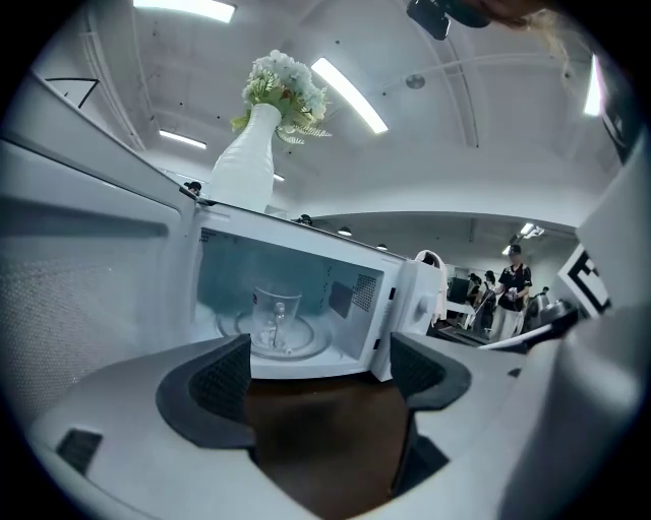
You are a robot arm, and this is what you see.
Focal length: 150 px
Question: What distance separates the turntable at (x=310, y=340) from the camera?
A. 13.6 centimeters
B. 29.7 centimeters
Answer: B.

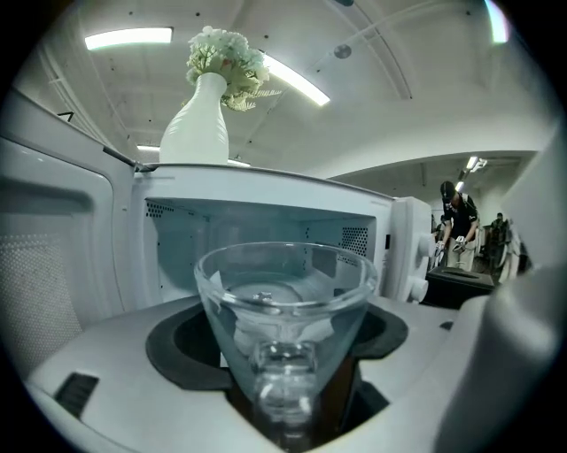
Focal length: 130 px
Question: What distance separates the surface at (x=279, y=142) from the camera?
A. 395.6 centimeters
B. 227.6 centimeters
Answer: A.

